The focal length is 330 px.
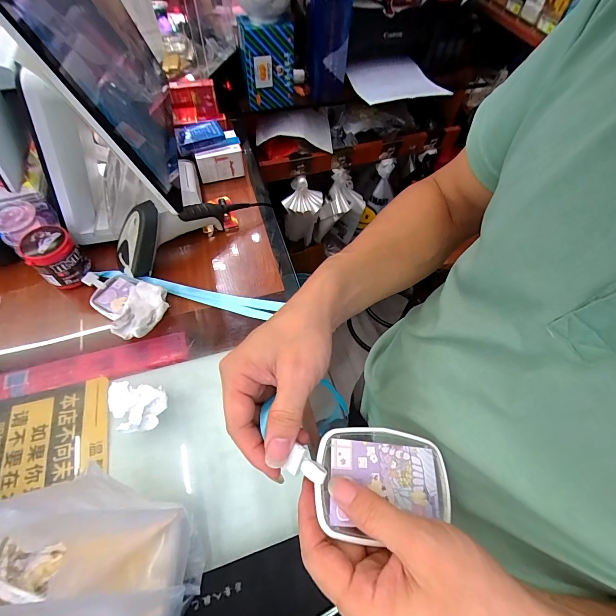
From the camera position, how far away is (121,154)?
350mm

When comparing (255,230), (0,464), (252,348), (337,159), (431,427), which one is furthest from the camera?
(337,159)

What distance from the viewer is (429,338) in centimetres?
29.5

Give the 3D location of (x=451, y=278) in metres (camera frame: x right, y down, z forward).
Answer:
(0.133, -0.027, 0.309)

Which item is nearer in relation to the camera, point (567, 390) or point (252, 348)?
point (567, 390)

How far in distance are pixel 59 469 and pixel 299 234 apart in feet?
3.05

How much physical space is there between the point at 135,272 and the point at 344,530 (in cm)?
46.0

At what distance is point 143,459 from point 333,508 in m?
0.28

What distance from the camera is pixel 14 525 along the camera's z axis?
182mm

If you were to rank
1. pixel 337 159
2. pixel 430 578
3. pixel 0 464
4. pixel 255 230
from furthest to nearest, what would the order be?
pixel 337 159 > pixel 255 230 > pixel 0 464 > pixel 430 578

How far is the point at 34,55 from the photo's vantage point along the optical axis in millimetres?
268

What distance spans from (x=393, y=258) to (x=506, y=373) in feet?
0.47

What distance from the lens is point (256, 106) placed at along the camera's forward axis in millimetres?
819

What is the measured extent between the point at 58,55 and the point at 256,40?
15.34 inches

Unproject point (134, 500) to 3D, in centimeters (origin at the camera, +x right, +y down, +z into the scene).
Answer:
(-13.4, 14.9, 25.7)

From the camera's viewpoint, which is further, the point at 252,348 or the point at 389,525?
the point at 252,348

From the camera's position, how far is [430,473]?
9.98 inches

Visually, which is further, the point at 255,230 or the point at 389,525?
the point at 255,230

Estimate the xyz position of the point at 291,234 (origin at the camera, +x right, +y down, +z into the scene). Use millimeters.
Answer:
(-59, -258, 1167)

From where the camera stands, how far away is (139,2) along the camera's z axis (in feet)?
2.01

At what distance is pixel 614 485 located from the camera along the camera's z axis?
165 mm

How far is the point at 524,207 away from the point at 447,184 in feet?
0.48

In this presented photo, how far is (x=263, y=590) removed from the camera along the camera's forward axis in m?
0.34
